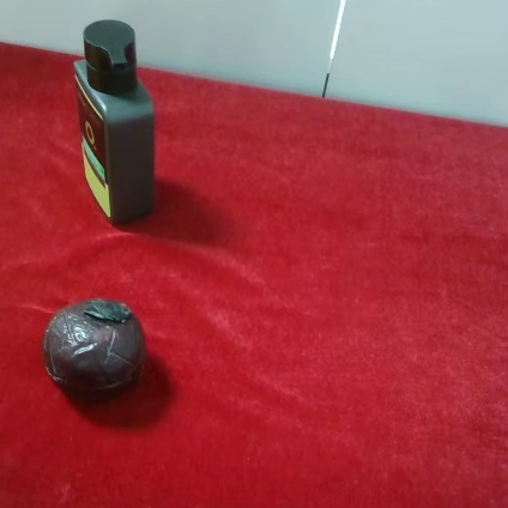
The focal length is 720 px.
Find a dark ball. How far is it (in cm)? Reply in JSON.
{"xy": [95, 346], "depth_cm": 39.1}
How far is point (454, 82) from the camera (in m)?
0.632
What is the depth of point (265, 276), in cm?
50.0
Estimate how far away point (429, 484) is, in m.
0.405
